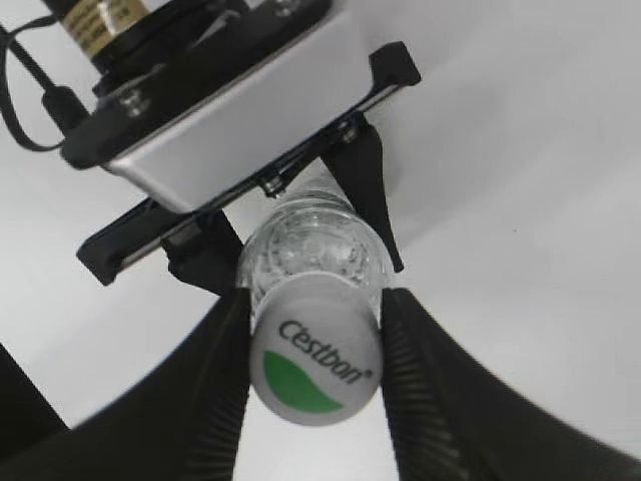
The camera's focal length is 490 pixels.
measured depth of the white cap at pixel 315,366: 0.10 m
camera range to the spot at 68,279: 0.29 m
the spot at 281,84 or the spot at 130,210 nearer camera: the spot at 281,84
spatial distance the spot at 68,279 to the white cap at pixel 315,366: 0.24 m
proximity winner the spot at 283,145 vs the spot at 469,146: the spot at 283,145
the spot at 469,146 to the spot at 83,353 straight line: 0.26 m
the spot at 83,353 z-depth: 0.30 m
